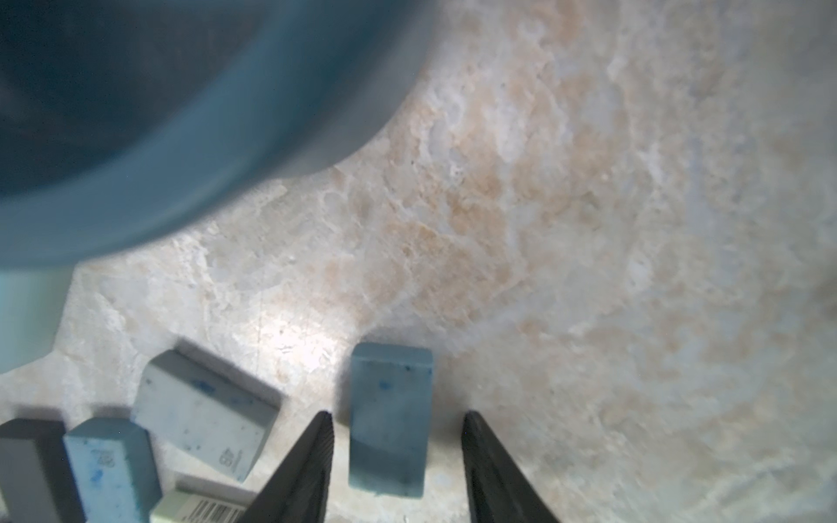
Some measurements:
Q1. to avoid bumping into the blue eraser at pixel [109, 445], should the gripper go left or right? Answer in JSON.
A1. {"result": "right"}

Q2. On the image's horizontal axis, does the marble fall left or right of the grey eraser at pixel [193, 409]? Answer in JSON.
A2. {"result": "right"}

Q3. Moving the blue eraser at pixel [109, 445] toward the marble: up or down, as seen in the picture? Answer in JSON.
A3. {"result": "up"}

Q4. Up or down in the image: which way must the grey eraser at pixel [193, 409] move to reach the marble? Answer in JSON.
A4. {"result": "up"}

